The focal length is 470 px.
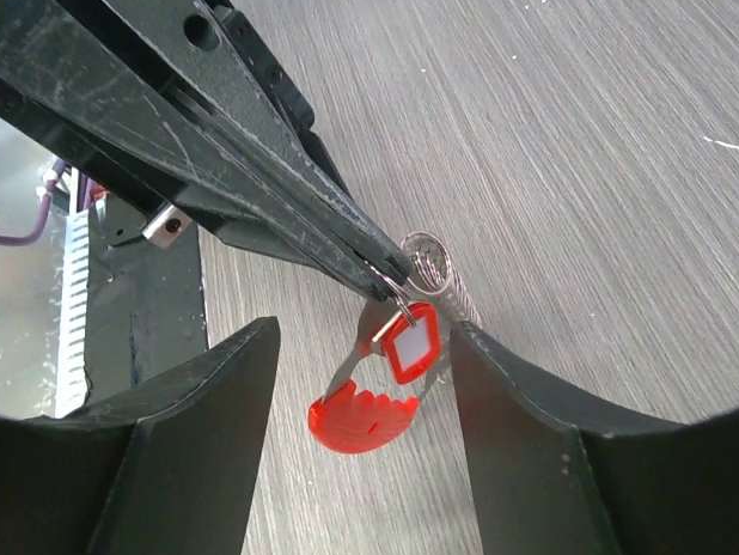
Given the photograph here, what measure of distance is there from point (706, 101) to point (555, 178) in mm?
115

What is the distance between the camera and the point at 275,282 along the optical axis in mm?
343

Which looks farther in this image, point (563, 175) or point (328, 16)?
point (328, 16)

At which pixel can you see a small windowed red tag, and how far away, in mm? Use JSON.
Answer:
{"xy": [410, 345], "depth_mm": 147}

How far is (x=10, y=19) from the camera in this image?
0.10 m

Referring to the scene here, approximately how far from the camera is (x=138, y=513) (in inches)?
2.55

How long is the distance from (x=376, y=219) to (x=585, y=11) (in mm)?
241

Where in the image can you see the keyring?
(404, 306)

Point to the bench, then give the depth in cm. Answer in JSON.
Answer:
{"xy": [608, 132], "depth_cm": 32.4}

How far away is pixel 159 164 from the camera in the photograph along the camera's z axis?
0.386 ft

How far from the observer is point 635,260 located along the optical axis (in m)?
0.28

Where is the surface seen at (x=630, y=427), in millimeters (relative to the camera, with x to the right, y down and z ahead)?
(36, 21, 64)

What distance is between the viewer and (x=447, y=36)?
39.5cm

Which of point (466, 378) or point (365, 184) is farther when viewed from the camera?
point (365, 184)

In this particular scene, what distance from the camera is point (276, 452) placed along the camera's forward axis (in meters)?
0.29

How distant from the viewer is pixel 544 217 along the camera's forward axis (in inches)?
12.24

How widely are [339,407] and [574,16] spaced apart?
1.206 ft

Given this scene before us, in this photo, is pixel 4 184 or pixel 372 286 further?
pixel 4 184

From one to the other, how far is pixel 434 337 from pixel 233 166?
0.08 meters

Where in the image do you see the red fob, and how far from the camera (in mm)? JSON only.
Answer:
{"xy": [362, 422], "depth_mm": 191}

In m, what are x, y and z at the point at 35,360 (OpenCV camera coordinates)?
(-0.265, 0.066, 0.368)
